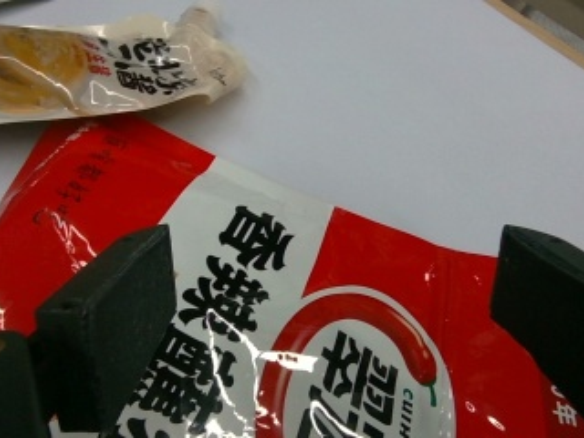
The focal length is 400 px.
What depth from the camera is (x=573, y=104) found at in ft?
0.96

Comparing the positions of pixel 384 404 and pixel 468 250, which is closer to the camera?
pixel 384 404

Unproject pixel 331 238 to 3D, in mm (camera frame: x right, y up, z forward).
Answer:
(17, -8, 169)

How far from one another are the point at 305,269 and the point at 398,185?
0.08 meters

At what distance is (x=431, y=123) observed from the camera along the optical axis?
0.24 metres

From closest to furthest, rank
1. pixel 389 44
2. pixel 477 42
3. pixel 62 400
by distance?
pixel 62 400 < pixel 389 44 < pixel 477 42

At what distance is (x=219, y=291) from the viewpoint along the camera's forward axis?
13.9 centimetres

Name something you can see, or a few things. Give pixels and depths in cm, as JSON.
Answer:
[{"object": "red chilli pouch", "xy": [278, 302], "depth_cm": 14.4}]

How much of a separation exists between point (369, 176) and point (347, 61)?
3.81 inches

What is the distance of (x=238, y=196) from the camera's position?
0.17 meters

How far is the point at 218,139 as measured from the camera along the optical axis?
19.1 centimetres

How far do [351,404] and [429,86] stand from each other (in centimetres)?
21.2

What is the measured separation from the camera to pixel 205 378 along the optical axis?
12.3 centimetres

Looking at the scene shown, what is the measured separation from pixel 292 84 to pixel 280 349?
0.505 ft

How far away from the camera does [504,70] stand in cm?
29.8

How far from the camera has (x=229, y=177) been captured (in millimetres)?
174

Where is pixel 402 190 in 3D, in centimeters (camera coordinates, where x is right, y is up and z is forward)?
(5.6, 1.4, 20.0)

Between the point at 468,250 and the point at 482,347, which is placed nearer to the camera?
the point at 482,347
